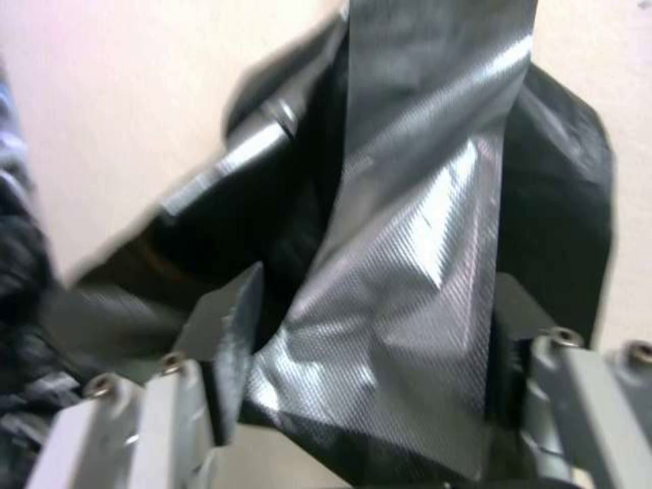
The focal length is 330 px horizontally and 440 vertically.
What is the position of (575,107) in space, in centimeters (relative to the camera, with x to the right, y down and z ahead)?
(17.6, -7.4, 22.9)

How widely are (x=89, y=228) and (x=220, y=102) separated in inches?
12.17

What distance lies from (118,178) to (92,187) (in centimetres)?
6.1

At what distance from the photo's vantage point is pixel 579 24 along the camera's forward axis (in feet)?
0.77

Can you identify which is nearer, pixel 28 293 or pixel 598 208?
pixel 598 208

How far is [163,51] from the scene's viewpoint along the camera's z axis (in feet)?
1.20

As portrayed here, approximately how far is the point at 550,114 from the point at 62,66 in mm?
560

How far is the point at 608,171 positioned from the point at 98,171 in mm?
570

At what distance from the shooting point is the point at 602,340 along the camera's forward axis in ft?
0.96

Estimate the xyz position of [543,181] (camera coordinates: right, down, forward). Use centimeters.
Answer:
(15.6, -3.5, 23.3)

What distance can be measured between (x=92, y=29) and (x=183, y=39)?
144 millimetres

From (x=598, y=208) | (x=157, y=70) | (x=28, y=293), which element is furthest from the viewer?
(x=28, y=293)

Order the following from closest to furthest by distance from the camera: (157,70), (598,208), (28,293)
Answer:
(598,208) < (157,70) < (28,293)

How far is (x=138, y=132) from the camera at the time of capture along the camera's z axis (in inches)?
16.33

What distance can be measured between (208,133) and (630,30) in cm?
37.5

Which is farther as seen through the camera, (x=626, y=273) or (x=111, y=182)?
(x=111, y=182)

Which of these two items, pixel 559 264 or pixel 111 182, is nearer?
pixel 559 264

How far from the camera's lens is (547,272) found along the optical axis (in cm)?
24.7

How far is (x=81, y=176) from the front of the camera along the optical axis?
1.581 ft

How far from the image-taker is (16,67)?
477 millimetres

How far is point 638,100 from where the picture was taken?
236mm

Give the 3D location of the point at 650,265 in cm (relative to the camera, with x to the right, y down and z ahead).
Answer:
(26.5, 1.1, 26.5)

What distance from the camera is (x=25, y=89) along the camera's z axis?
482 millimetres
